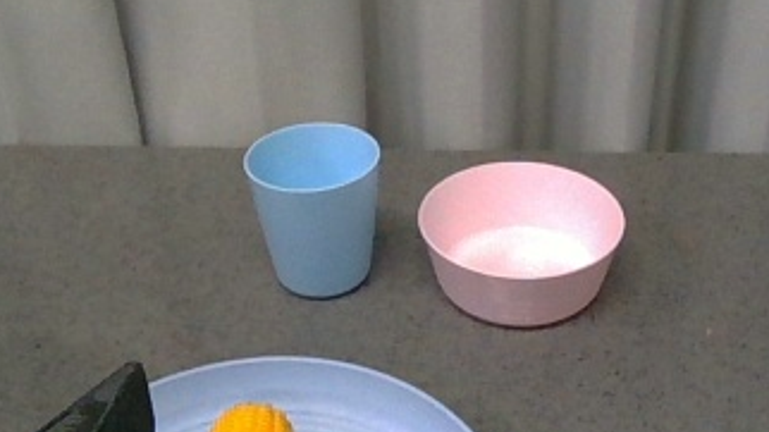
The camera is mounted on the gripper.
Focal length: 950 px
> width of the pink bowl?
0.113 m
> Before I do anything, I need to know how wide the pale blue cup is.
0.067 m
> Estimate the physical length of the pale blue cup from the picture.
0.105 m
